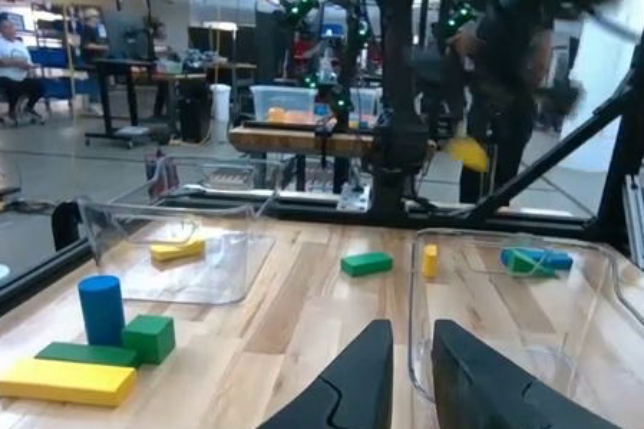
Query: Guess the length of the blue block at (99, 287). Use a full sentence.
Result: At full length, the blue block at (99, 287) measures close to 58 millimetres.
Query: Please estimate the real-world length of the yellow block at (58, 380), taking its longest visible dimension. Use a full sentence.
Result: The longest measurement of the yellow block at (58, 380) is around 90 millimetres.
